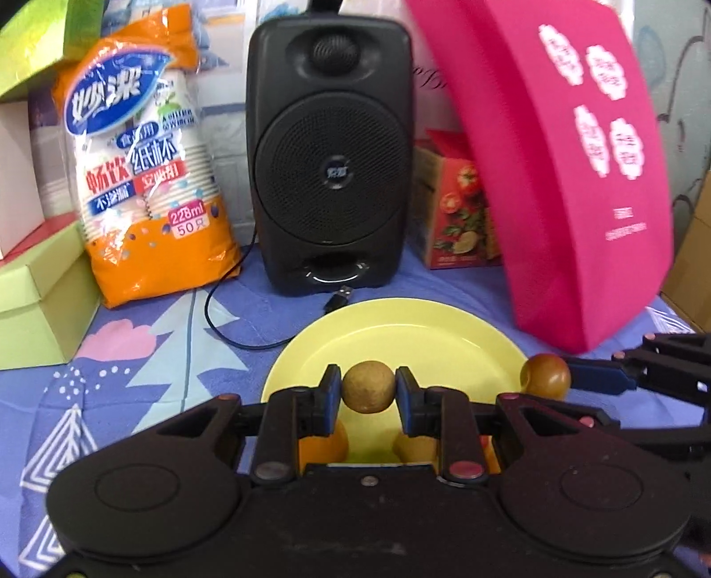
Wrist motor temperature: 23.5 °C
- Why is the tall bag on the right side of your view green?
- It isn't green; it's bright pink.
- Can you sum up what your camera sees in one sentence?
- My gripper is holding a small round brownish object above a plate on a cloth-covered table, with a speaker, bags and boxes behind it.
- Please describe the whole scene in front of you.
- A table covered with a patterned cloth holds a plate with some round items on it, and my black gripper is holding a small round brownish object over it. Behind the plate are a speaker, a pack of paper cups, a large bag and several boxes. Another dark gripper reaches in from the right beside a reddish-brown round item.
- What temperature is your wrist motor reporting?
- 23.5 °C
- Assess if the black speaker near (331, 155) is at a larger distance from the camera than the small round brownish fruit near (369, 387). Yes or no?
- Yes
